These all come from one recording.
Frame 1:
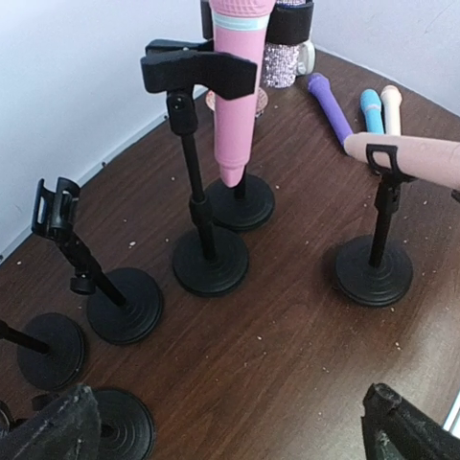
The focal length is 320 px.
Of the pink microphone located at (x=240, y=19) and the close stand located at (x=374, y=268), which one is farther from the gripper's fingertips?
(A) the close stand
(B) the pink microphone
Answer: (A) the close stand
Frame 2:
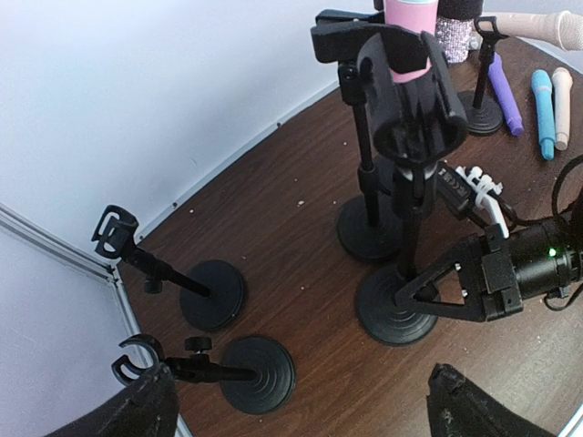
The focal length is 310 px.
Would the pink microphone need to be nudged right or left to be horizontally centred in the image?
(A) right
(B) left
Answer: (B) left
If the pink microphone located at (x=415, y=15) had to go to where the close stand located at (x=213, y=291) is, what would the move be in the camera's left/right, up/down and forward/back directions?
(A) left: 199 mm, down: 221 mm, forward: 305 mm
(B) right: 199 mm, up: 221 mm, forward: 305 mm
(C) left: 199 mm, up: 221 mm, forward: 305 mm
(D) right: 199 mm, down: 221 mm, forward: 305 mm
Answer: (A) left: 199 mm, down: 221 mm, forward: 305 mm
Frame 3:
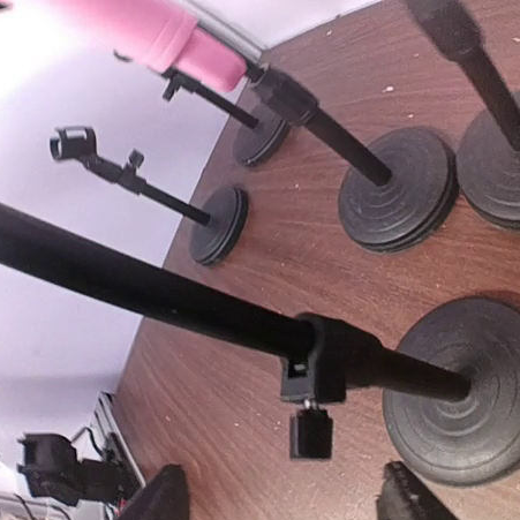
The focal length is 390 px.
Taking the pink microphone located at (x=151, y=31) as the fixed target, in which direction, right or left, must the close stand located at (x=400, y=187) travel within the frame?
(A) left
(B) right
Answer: (A) left
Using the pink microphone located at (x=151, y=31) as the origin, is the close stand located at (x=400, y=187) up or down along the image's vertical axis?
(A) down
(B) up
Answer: (A) down
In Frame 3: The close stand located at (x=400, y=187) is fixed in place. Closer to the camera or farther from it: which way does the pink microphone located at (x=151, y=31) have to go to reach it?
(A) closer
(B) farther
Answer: (B) farther
